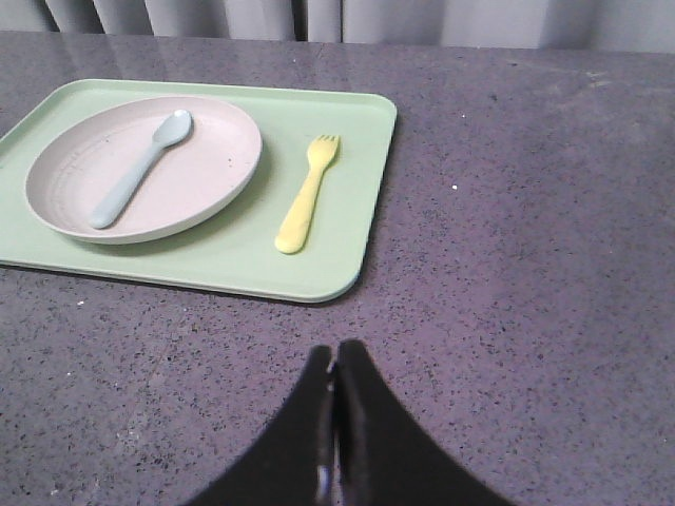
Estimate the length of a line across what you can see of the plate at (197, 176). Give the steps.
True size ~ 19.3 cm
Opposite edges: (29, 208), (258, 132)
Apparent size = sqrt((258 - 29)**2 + (208 - 132)**2) = 241 px
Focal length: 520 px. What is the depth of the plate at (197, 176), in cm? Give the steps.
Depth = focal length * true size / apparent size = 520 * 19.3 / 241 = 41.6 cm
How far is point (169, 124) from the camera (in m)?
0.506
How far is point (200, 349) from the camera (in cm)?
34.1
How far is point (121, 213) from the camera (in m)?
0.430
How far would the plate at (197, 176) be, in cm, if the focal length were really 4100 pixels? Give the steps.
Depth = focal length * true size / apparent size = 4100 * 19.3 / 241 = 328.3 cm
